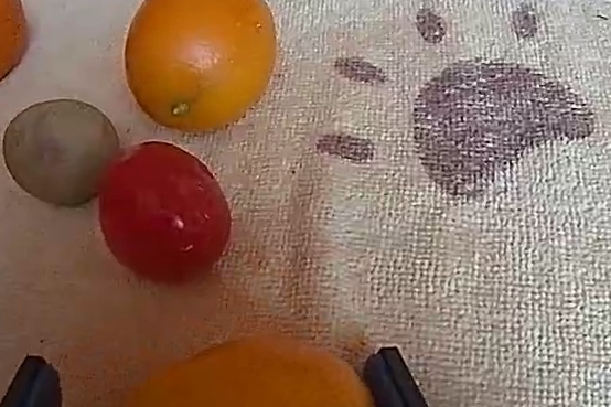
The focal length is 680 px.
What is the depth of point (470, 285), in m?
0.128
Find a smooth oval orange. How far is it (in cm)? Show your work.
Location: (201, 46)
Opposite edges: (125, 52), (275, 52)
Size in the image = 275 - 125 = 150 px
Physical size ~ 3.6 cm
Depth = focal length * physical size / size in the image = 680 * 3.6 / 150 = 16.3 cm
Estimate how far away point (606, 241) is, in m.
0.123
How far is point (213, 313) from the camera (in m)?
0.143
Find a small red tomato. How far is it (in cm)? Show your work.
Location: (163, 211)
Opposite edges: (130, 150), (193, 276)
Size in the image = sqrt((193 - 130)**2 + (276 - 150)**2) = 141 px
Physical size ~ 3.0 cm
Depth = focal length * physical size / size in the image = 680 * 3.0 / 141 = 14.5 cm
